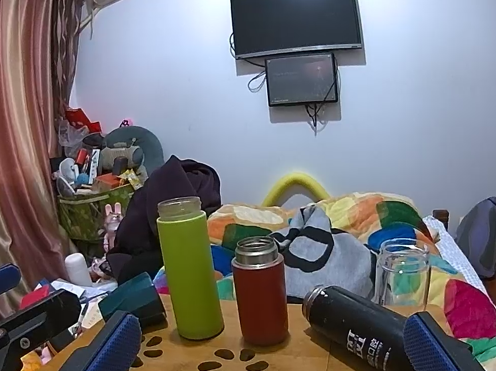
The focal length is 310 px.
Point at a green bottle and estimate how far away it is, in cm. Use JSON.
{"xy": [181, 219], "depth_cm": 35.2}
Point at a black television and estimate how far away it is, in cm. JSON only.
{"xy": [317, 16], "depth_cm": 146.6}
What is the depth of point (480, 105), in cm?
147.2
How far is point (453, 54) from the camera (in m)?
1.409
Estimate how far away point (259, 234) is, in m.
0.998
